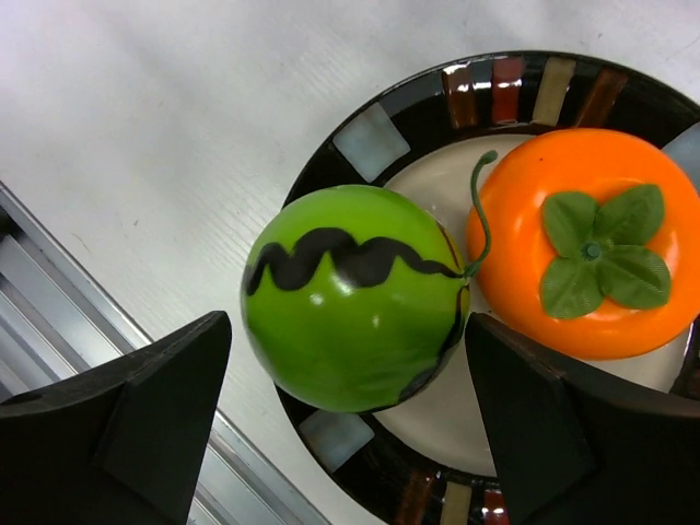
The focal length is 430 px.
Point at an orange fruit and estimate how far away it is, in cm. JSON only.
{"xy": [569, 317], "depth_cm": 14.3}
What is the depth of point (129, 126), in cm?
23.1
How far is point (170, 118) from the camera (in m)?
0.227
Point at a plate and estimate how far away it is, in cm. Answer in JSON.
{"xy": [366, 140], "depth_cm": 19.4}
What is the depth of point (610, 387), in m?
0.080
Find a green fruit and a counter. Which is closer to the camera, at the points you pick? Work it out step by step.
Green fruit: at (339, 329), depth ≈ 12.1 cm
Counter: at (153, 98), depth ≈ 22.8 cm
Comparison: 12.1 < 22.8
Closer: green fruit
